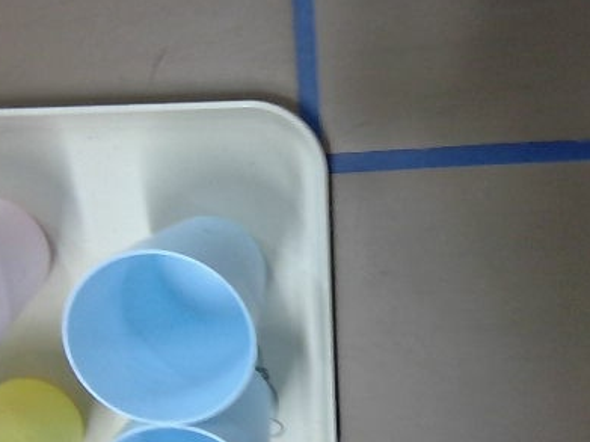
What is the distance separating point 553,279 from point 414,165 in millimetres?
90

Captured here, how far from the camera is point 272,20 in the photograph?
0.32 meters

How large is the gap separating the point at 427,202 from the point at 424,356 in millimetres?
83

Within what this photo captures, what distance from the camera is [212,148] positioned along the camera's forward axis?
0.34 m

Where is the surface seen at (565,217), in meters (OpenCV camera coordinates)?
(0.129, -0.001, 0.325)

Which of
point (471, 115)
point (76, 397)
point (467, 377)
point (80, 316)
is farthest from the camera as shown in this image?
point (76, 397)

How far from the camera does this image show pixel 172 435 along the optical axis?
1.060 ft

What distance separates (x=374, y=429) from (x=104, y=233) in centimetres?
17.5

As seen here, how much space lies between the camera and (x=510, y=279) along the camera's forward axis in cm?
33.8

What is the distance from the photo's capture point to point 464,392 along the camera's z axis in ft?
1.19

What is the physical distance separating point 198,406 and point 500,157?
0.574 ft

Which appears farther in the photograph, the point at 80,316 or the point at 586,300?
the point at 586,300

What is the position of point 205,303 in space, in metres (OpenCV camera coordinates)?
(-0.044, 0.042, 0.355)

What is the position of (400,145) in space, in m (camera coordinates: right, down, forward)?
(0.050, -0.035, 0.325)

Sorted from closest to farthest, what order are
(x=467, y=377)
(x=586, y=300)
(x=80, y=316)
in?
(x=80, y=316) < (x=586, y=300) < (x=467, y=377)

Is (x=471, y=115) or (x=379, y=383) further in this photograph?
(x=379, y=383)

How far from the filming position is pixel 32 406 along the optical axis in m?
0.36

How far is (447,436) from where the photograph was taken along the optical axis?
14.62 inches

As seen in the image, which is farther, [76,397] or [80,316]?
[76,397]

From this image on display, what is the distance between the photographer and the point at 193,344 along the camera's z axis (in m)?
0.34

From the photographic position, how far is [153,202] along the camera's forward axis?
34.8cm

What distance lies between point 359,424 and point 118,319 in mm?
144

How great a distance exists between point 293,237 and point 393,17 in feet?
0.37
